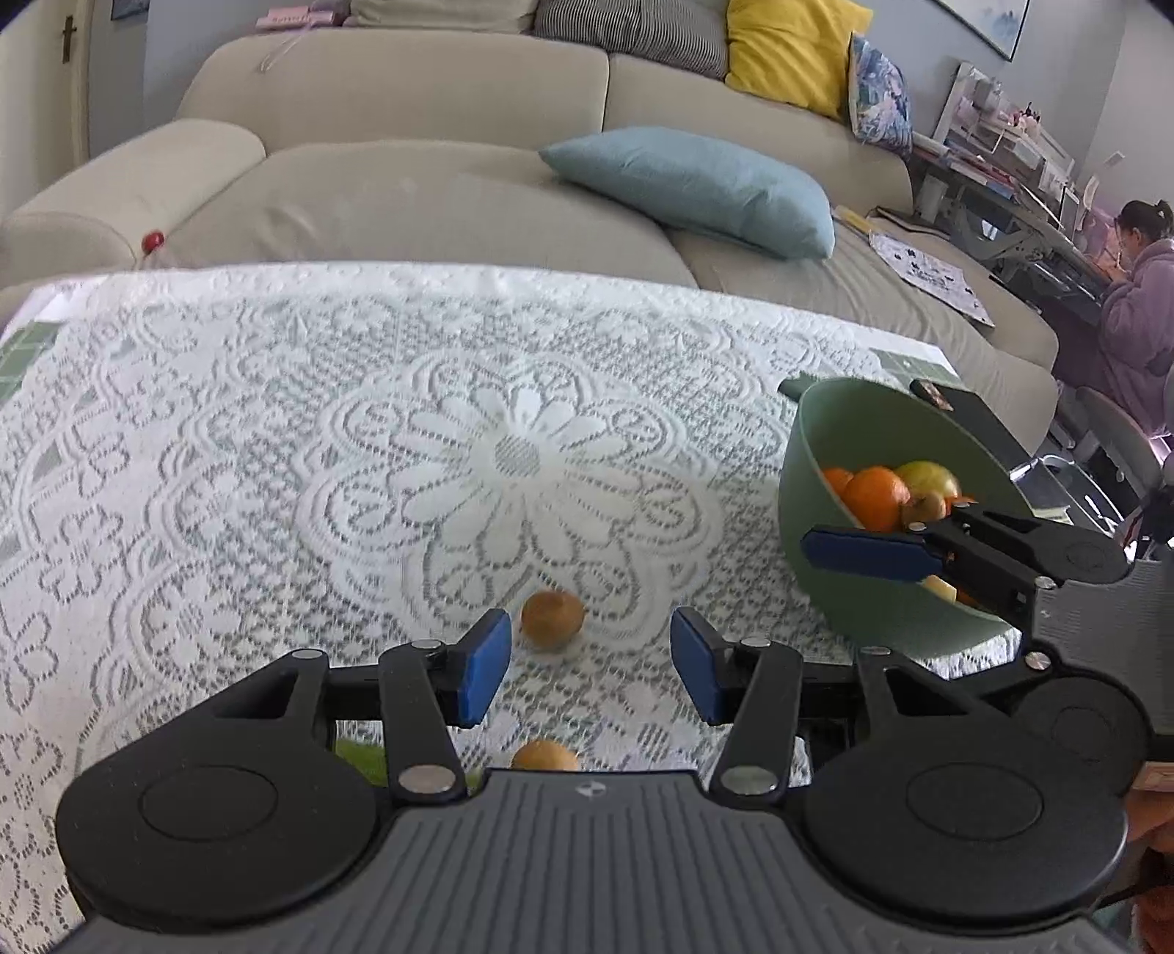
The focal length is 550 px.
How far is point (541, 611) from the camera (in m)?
0.23
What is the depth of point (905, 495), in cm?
28.2
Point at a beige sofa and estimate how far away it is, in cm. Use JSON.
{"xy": [412, 184], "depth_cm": 64.2}
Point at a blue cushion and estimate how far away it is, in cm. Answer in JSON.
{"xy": [698, 188], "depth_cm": 68.5}
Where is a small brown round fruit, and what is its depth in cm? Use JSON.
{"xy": [552, 621], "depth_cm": 23.4}
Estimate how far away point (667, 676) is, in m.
0.25
